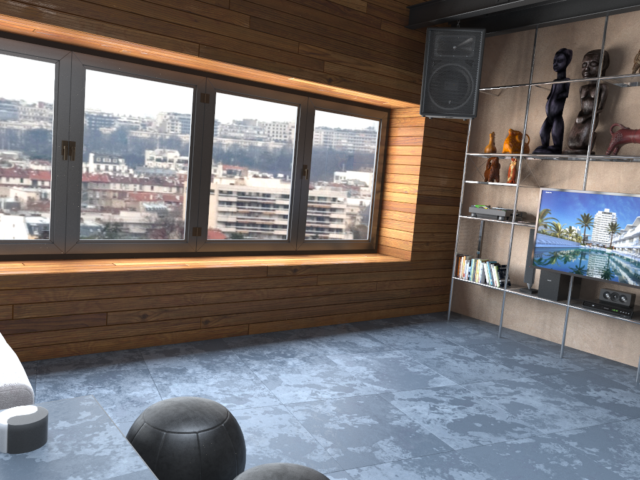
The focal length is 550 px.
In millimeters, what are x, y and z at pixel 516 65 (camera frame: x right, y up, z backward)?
(1789, 1580, -5046)

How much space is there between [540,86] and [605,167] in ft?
3.10

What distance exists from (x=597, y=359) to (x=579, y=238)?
1.03 meters

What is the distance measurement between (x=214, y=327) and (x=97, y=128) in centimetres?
161

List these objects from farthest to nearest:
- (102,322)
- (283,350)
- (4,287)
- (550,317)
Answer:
(550,317) > (283,350) > (102,322) > (4,287)

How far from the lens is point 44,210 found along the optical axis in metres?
3.68

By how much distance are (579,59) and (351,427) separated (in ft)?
11.9

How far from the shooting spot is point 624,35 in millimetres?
4298

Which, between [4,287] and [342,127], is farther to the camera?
[342,127]

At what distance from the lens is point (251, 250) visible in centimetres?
466

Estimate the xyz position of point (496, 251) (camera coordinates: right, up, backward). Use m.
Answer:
(1.66, -0.12, -5.21)

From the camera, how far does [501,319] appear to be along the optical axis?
4.74 metres

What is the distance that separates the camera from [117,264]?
3758 millimetres

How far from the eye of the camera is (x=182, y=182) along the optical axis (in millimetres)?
4229

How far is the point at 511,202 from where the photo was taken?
16.7 ft

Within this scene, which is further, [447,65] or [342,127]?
[342,127]

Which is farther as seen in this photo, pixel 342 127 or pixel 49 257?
pixel 342 127

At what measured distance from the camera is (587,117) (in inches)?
169

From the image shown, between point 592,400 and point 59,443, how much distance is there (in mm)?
3108

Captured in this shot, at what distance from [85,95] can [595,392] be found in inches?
153

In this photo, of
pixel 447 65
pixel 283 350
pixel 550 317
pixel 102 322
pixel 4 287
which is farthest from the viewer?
pixel 550 317

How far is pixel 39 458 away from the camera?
1.47m

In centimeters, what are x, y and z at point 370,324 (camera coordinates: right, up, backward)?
(44, -75, -483)
